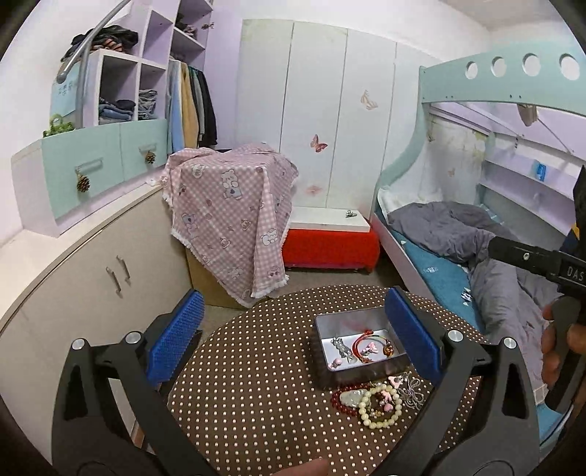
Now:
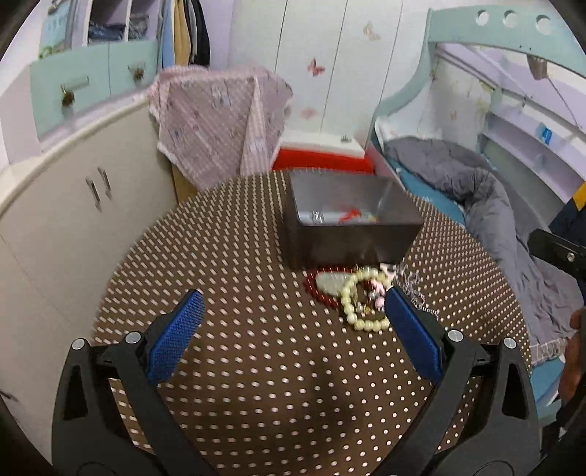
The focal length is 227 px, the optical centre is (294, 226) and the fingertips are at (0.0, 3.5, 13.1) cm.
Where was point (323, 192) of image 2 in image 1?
[341, 321]
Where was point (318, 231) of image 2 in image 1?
[341, 372]
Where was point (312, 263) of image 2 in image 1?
[335, 383]
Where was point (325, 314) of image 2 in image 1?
[348, 420]
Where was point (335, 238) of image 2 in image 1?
[353, 371]
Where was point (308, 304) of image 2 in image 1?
[335, 415]
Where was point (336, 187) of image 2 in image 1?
[351, 316]
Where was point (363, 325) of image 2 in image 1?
[375, 425]
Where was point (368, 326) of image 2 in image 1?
[379, 425]
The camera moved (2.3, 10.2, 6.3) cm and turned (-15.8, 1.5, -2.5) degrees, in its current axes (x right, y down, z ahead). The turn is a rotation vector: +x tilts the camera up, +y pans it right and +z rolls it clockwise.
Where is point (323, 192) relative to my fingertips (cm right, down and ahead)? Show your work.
In image 1: (341, 321)
Lens distortion: too large to triangulate
Depth ≈ 28.1 cm
Right of the camera = (x - centre x) × depth / focal length = (323 - 294) × 28.1 / 227 = 3.6 cm
Down from the camera = (y - centre y) × depth / focal length = (192 - 226) × 28.1 / 227 = -4.2 cm
From the fingertips = (right, down, depth) - fingertips = (3.6, -4.2, 28.1) - (0.0, 3.5, 13.1) = (3.6, -7.7, 15.0) cm
Between the fingers? no
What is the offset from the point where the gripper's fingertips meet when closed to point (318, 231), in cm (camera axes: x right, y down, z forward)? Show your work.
In image 1: (341, 372)
Lens distortion: too large to triangulate
Depth ≈ 19.7 cm
Right of the camera = (x - centre x) × depth / focal length = (318 - 294) × 19.7 / 227 = 2.1 cm
Down from the camera = (y - centre y) × depth / focal length = (231 - 226) × 19.7 / 227 = 0.4 cm
From the fingertips = (right, down, depth) - fingertips = (2.1, 0.4, 19.7) - (0.0, 3.5, 13.1) = (2.1, -3.1, 6.6) cm
Between the fingers? no
